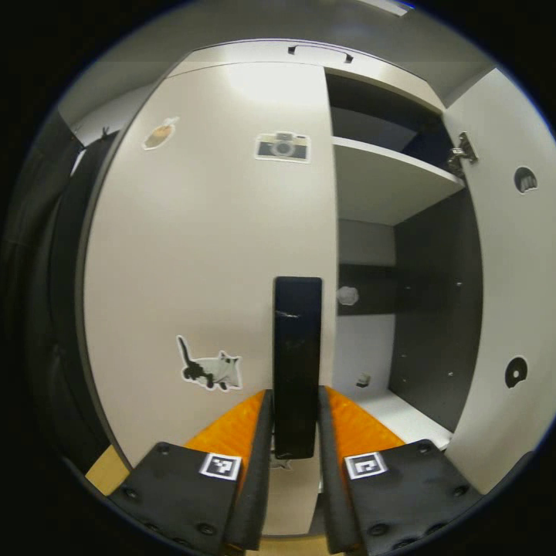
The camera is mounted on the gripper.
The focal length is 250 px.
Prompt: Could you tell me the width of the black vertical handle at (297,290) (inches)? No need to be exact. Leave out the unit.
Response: 1

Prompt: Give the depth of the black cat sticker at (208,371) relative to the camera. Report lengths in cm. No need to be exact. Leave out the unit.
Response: 18

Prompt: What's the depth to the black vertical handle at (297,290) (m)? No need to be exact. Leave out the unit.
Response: 0.14

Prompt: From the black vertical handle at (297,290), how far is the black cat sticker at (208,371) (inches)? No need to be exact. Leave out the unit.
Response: 4

